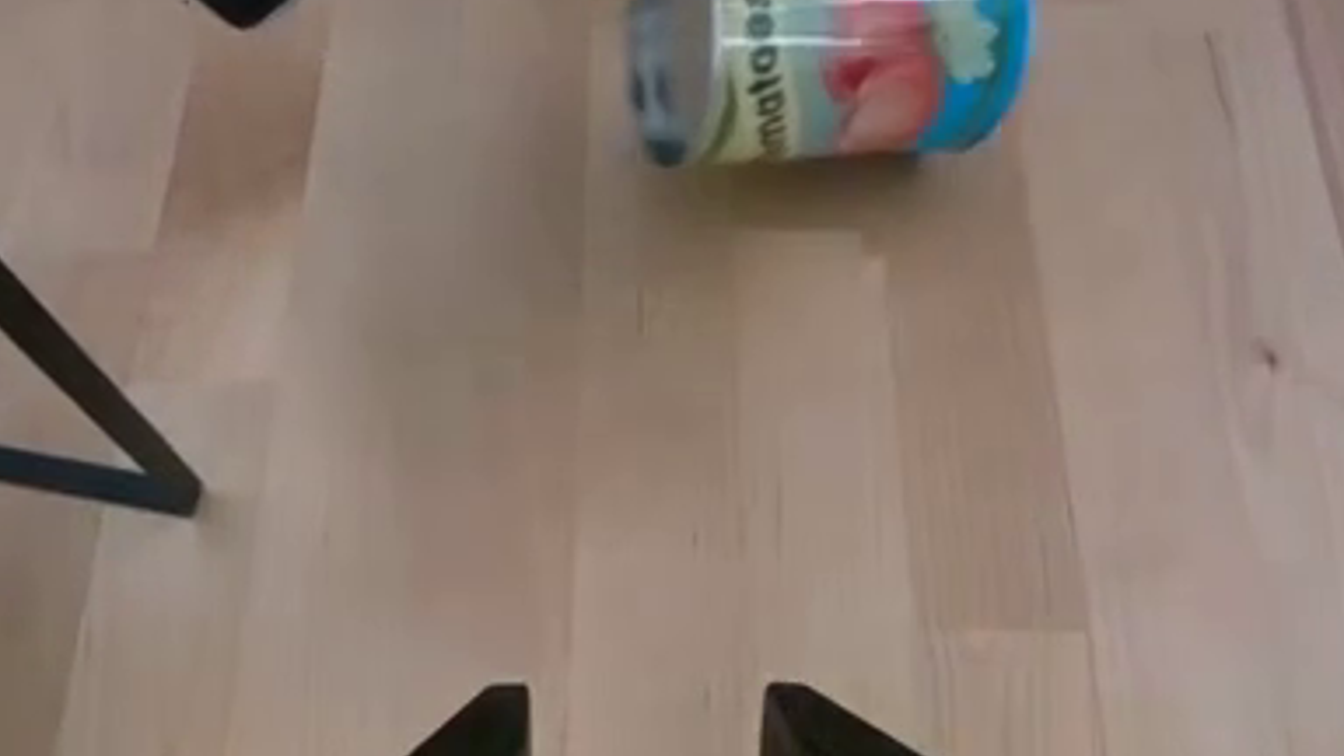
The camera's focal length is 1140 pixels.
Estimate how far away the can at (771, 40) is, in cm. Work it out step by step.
True size ≈ 11.5 cm
Edges: (630, 45), (1032, 33)
Apparent size = √((1032 - 630)² + (45 - 33)²) = 402 px
Depth = focal length × true size / apparent size = 1140 × 11.5 / 402 = 32.6 cm
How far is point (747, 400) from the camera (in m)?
0.340
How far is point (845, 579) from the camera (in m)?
0.318
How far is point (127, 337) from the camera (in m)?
0.361
